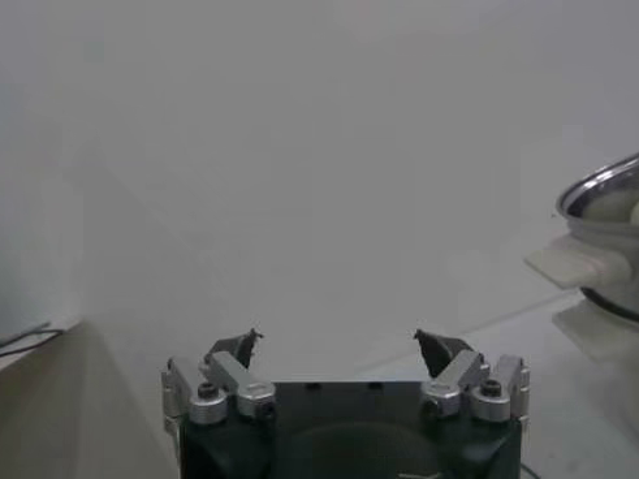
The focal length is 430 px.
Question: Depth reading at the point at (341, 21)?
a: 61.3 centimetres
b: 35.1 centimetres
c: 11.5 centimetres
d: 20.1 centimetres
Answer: a: 61.3 centimetres

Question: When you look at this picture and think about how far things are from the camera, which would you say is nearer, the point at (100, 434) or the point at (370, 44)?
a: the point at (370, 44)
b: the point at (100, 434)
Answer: a: the point at (370, 44)

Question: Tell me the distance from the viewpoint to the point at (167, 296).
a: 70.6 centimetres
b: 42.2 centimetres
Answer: a: 70.6 centimetres

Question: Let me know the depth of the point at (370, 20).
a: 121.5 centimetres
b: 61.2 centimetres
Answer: b: 61.2 centimetres

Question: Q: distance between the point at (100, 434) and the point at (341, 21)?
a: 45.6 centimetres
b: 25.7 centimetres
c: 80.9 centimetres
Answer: c: 80.9 centimetres

